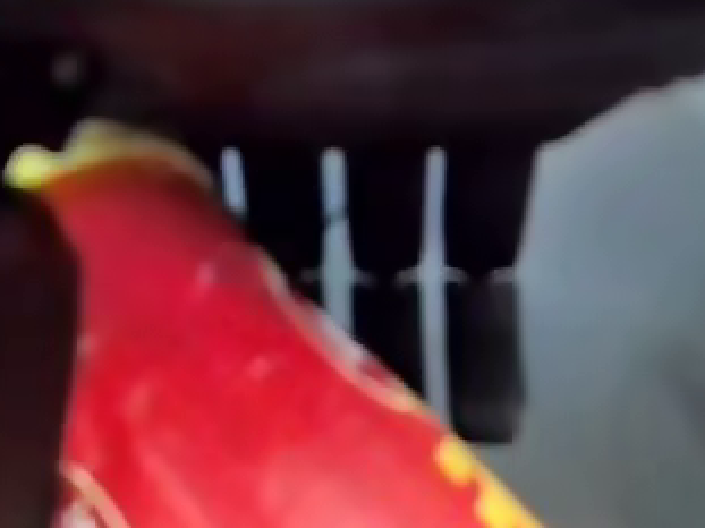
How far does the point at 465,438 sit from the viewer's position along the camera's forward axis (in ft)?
0.402

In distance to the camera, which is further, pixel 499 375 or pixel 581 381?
pixel 581 381

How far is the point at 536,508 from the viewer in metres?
0.273

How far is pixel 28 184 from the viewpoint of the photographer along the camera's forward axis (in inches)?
3.13

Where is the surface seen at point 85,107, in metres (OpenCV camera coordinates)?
(-0.027, -0.016, 0.072)

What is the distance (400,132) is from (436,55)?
0.015 meters

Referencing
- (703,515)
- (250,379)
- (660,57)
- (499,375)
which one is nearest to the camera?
(660,57)

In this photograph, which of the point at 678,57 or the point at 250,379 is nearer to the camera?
the point at 678,57

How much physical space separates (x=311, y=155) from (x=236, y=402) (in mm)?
42

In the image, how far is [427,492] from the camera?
3.63 inches

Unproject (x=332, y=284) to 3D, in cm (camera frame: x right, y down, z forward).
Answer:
(-0.4, 0.4, 12.6)

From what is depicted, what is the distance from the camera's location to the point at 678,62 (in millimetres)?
69

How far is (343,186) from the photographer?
11.5 cm

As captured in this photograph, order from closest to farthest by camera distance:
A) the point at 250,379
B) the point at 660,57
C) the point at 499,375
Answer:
the point at 660,57
the point at 250,379
the point at 499,375

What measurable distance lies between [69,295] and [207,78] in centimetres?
3.0

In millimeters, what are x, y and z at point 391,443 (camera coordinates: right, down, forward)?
(5, 25, 94)

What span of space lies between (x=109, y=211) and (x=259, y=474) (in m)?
0.041

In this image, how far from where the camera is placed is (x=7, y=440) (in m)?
0.077

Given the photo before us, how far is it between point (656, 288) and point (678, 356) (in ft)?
0.092

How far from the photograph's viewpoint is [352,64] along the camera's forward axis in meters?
0.065

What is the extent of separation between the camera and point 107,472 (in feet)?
0.281

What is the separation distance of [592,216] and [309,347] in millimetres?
210

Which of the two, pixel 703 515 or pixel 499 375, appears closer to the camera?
pixel 499 375
